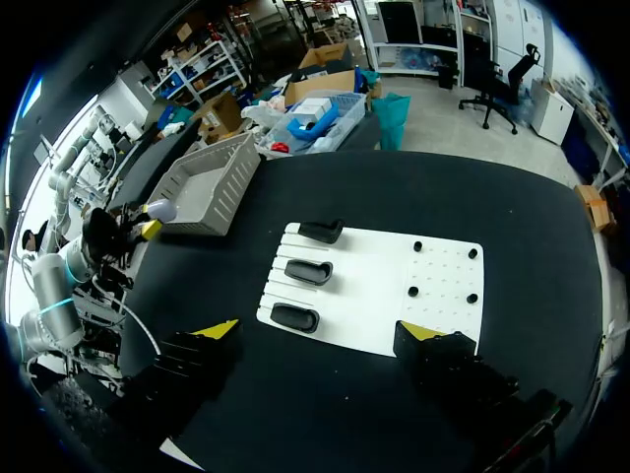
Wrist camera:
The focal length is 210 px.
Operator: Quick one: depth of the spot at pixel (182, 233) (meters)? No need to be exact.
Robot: Seen from the camera, the spot at pixel (182, 233) lies at a depth of 0.42 meters.
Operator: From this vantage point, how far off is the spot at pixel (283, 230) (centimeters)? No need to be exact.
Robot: The distance between the lens and the spot at pixel (283, 230) is 34 centimeters.
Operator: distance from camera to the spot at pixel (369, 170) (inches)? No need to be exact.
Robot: The spot at pixel (369, 170) is at a depth of 14 inches.
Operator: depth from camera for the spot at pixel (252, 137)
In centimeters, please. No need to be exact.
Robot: Looking through the camera, the spot at pixel (252, 137) is about 40 centimeters away.
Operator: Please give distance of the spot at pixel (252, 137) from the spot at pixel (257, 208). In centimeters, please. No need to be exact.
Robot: The distance of the spot at pixel (252, 137) from the spot at pixel (257, 208) is about 18 centimeters.
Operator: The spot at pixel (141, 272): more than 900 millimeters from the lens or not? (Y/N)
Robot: N.
